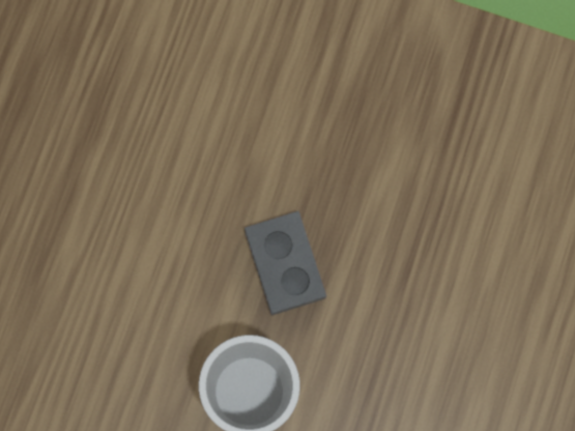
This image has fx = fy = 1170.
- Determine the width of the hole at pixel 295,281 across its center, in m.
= 0.022
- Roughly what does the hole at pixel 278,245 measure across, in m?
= 0.022
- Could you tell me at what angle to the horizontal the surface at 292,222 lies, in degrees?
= 0
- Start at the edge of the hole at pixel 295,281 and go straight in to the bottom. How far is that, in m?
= 0.006
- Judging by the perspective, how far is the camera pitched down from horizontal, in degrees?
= 78
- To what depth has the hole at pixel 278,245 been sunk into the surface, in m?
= 0.005
